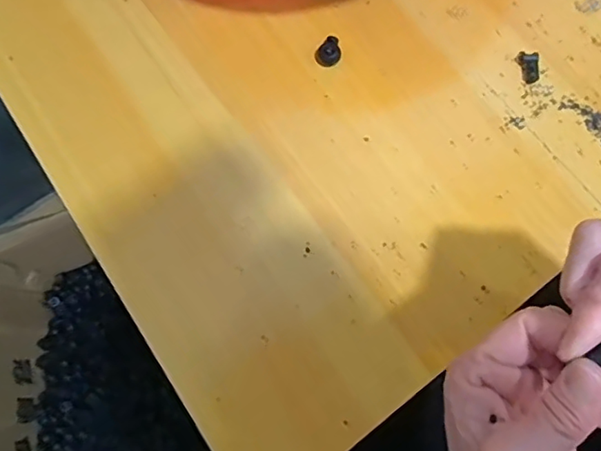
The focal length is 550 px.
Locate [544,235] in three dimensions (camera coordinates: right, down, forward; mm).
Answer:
(167, 7, 355)

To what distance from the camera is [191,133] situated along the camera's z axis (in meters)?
0.425

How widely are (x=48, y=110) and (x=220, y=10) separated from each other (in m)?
0.150

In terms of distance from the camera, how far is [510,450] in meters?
0.203

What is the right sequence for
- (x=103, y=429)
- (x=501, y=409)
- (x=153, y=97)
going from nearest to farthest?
1. (x=501, y=409)
2. (x=153, y=97)
3. (x=103, y=429)

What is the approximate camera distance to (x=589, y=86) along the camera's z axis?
37.3 cm

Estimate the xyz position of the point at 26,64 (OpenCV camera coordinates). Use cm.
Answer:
(-21.0, -12.9, 46.2)

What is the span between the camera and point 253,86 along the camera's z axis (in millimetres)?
425

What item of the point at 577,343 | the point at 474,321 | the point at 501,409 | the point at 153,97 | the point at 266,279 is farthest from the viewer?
the point at 153,97

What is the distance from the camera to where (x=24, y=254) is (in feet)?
2.857

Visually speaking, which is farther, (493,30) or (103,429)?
(103,429)

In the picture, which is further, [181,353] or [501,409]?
[181,353]

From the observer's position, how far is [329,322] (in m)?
0.372

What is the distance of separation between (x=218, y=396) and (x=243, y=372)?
0.80 inches

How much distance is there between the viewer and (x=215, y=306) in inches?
15.28

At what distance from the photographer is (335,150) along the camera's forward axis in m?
0.400

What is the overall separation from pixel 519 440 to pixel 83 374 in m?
0.718

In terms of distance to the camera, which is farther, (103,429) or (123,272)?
(103,429)

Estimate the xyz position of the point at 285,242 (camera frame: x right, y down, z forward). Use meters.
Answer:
(-0.008, 0.010, 0.392)

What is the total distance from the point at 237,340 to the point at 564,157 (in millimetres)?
258

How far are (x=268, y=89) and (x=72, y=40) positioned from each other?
168 millimetres

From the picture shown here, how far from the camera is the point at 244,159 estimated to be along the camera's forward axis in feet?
1.352

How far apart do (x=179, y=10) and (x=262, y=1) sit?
0.068m
